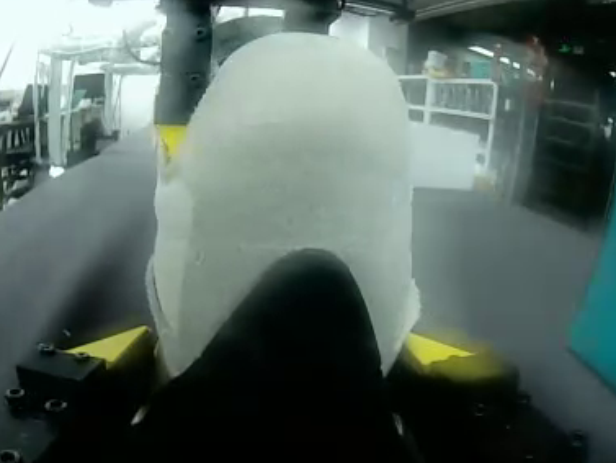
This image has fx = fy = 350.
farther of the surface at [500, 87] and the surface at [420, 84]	The surface at [420, 84]
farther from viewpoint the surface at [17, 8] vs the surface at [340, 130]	The surface at [17, 8]
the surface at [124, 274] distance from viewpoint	0.19 m
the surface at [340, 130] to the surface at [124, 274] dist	0.17 m
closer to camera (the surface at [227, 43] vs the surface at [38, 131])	The surface at [227, 43]
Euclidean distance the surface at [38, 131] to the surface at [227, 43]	2.17 m
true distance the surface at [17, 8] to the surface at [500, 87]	5.69 m
